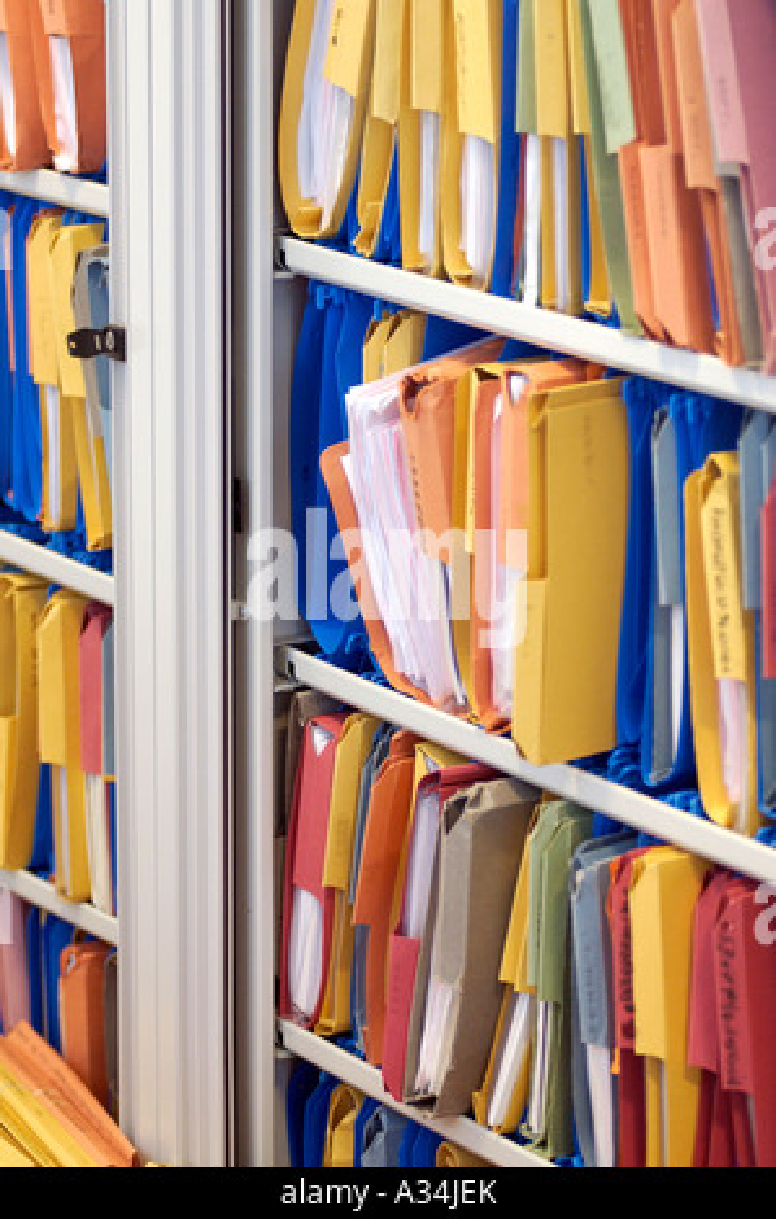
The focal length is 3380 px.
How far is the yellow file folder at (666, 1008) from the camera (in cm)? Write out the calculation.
Endpoints: (668, 847), (658, 1166)
True span ≈ 19.5 cm
Span in the image = √((668 - 658)² + (1166 - 847)²) = 319 px
Distance from the camera = focal length × true span / span in the image = 3380 × 19.5 / 319 = 206.6 cm
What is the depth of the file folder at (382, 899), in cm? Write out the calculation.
Endpoints: (401, 732), (363, 1053)
True span ≈ 21.6 cm
Span in the image = √((401 - 363)² + (1053 - 732)²) = 323 px
Distance from the camera = focal length × true span / span in the image = 3380 × 21.6 / 323 = 226.0 cm
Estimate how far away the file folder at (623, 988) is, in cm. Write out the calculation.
Endpoints: (623, 855), (629, 1166)
True span ≈ 19.3 cm
Span in the image = √((629 - 623)² + (1166 - 855)²) = 311 px
Distance from the camera = focal length × true span / span in the image = 3380 × 19.3 / 311 = 209.8 cm
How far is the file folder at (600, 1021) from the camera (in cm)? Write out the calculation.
Endpoints: (604, 836), (585, 1164)
True span ≈ 20.6 cm
Span in the image = √((604 - 585)² + (1164 - 836)²) = 329 px
Distance from the camera = focal length × true span / span in the image = 3380 × 20.6 / 329 = 211.6 cm
